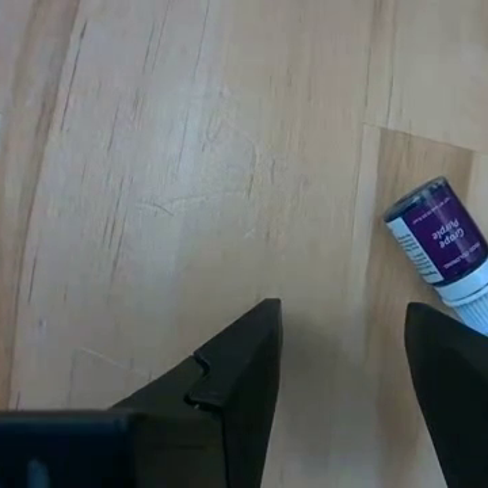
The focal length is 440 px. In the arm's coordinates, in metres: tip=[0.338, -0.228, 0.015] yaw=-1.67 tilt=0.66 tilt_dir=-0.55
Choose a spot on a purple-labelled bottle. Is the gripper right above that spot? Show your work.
Purple-labelled bottle: pixel (453, 258)
Where the gripper would land: (342, 325)
Error right in the picture ≈ 0.022 m
Error up in the picture ≈ 0.016 m
Picture right, in the arm's axes = (cos(yaw), sin(yaw)) = (cos(-1.67), sin(-1.67)) = (-0.099, -0.995)
Picture up, in the arm's axes = (-sin(yaw), cos(yaw)) = (0.995, -0.099)
Move = error right × picture right + error up × picture up = 0.022 × (-0.099, -0.995) + 0.016 × (0.995, -0.099) = (0.014, -0.023) m
Target = tip + move = (0.338, -0.228) + (0.014, -0.023) = (0.352, -0.251) m
Length of the move = √(0.014² + (-0.023)²) = 0.027 m
Lined up (within 0.02 m)? 0.027 ≥ 0.02, so no
